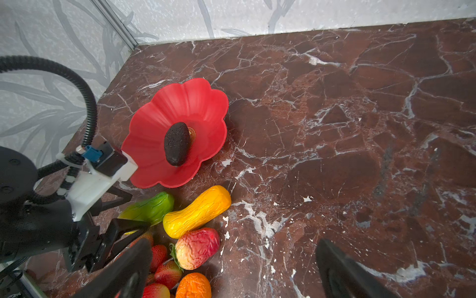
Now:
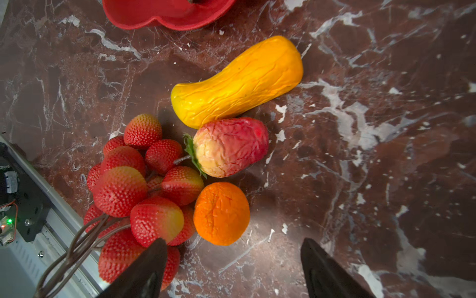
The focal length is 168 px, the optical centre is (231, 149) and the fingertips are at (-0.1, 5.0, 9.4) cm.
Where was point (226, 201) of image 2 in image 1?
[194, 285]
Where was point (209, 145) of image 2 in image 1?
[183, 249]
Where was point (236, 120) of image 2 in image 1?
[199, 231]
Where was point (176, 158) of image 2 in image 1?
[164, 259]
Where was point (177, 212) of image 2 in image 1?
[165, 291]
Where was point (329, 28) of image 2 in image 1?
[243, 174]
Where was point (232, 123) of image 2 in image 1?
[196, 233]
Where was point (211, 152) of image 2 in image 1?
[184, 253]
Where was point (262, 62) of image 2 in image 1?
[208, 200]
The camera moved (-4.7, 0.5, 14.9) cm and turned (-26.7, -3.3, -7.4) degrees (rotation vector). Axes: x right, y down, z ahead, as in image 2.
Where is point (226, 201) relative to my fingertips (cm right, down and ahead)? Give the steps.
Same point in image 1: (194, 285)
Lens distortion: small
Without the rotation = (194, 285) rotated by (26.7, 3.3, 7.4) degrees = (201, 181)
Disparity in x = 201 - 226 = -25 px
Pixels from centre = 201 - 231 = -30 px
Depth = (focal length * move right - pixels from centre * move ahead) / disparity = (168 * (-4.7) - (-30) * 14.9) / (-25) = (-789.6 - (-447)) / (-25) = -342.6 / (-25) = 13.7 cm
Right of the camera ≈ -0.5 cm
Down from the camera ≈ 3.9 cm
From the fingertips = (right, down, depth) - fingertips = (-0.5, 3.9, 13.7) - (-0.1, 5.0, 9.4) = (-0.4, -1.1, 4.3) cm
Between the fingers? no
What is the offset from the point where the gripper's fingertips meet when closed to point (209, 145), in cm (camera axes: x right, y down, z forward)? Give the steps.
Same point in image 1: (183, 249)
Lens distortion: small
Without the rotation = (183, 249) rotated by (26.7, 3.3, 7.4) degrees = (193, 155)
Disparity in x = 193 - 209 = -16 px
Pixels from centre = 193 - 231 = -38 px
Depth = (focal length * move right - pixels from centre * move ahead) / disparity = (168 * (-4.7) - (-38) * 14.9) / (-16) = (-789.6 - (-566.2)) / (-16) = -223.4 / (-16) = 14.0 cm
Right of the camera = (x - centre x) * depth / focal length = (209 - 231) * 14.0 / 168 = -1.8 cm
Down from the camera = (y - centre y) * depth / focal length = (145 - 149) * 14.0 / 168 = -0.3 cm
From the fingertips = (right, down, depth) - fingertips = (-1.8, -0.3, 14.0) - (-0.1, 5.0, 9.4) = (-1.7, -5.3, 4.6) cm
Between the fingers? no
